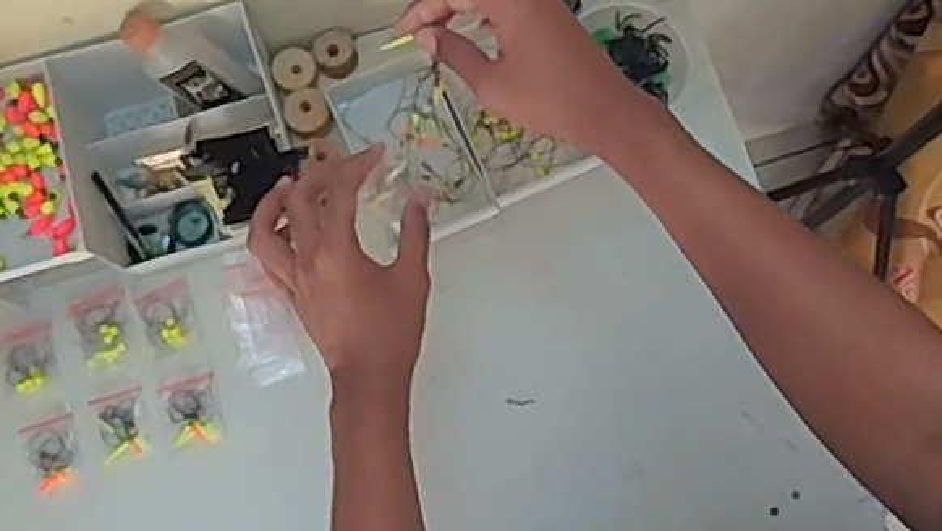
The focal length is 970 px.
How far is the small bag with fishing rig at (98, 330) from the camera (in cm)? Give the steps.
Endpoints: (93, 294), (117, 362)
Physical span ≈ 5.3 cm
Span in the image = √((117 - 93)² + (362 - 294)²) = 72 px
Distance = focal length × physical span / span in the image = 970 × 5.3 / 72 = 71.4 cm
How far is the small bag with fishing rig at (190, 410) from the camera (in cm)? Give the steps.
Endpoints: (188, 377), (206, 441)
Physical span ≈ 4.8 cm
Span in the image = √((206 - 188)² + (441 - 377)²) = 66 px
Distance = focal length × physical span / span in the image = 970 × 4.8 / 66 = 70.5 cm
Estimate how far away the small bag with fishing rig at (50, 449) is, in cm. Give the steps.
Endpoints: (42, 420), (63, 484)
Physical span ≈ 4.8 cm
Span in the image = √((63 - 42)² + (484 - 420)²) = 67 px
Distance = focal length × physical span / span in the image = 970 × 4.8 / 67 = 69.5 cm
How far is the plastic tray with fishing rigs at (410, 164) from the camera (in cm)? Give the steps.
Endpoints: (365, 71), (437, 238)
Physical span ≈ 13.9 cm
Span in the image = √((437 - 365)² + (238 - 71)²) = 182 px
Distance = focal length × physical span / span in the image = 970 × 13.9 / 182 = 74.1 cm
